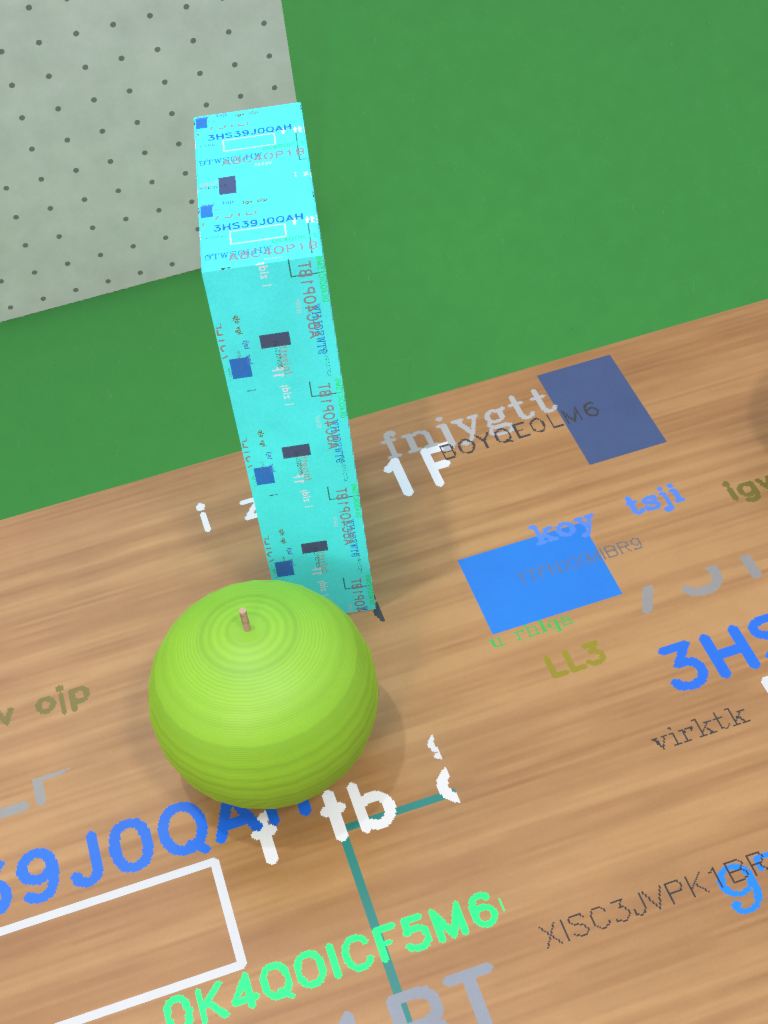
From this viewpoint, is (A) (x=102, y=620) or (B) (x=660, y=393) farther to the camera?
(B) (x=660, y=393)

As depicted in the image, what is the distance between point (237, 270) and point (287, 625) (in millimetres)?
121

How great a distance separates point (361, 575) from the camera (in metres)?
0.583

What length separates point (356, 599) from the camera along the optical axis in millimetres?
593

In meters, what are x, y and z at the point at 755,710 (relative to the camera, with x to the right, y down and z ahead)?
(0.138, 0.074, 0.552)

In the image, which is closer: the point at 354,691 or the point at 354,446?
the point at 354,691

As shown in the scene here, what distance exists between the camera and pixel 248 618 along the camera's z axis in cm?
50.6

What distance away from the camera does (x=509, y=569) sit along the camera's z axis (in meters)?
0.608

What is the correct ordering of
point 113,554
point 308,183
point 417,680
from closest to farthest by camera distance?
point 308,183
point 417,680
point 113,554

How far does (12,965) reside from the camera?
1.672ft

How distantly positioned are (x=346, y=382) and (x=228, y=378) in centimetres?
137.9

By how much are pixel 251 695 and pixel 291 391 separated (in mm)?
104

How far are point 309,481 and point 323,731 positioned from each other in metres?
0.095

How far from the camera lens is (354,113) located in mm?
2282

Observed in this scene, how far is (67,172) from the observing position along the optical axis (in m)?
1.885

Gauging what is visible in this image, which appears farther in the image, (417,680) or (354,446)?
(354,446)

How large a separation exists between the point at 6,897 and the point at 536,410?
30.8 cm

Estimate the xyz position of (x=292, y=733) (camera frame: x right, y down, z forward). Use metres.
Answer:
(-0.030, 0.074, 0.493)

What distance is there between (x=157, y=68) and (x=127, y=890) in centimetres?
147.8

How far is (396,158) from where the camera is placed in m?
2.192

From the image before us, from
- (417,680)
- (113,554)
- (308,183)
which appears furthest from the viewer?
(113,554)

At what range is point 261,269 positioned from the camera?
1.536 ft

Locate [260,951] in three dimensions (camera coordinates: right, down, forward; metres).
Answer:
(-0.042, 0.150, 0.505)
